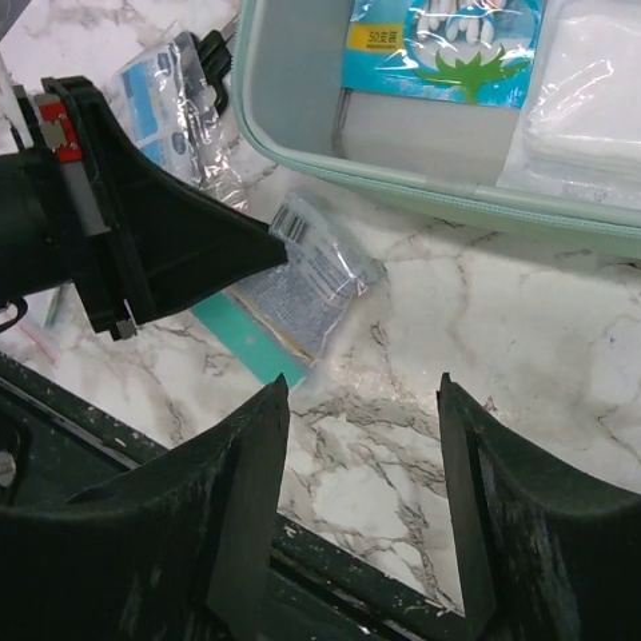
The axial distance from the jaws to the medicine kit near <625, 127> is 0.107 m.
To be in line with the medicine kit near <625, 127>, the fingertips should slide 0.101 m right.
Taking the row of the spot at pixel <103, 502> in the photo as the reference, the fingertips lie above it.
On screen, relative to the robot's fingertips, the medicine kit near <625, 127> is higher.
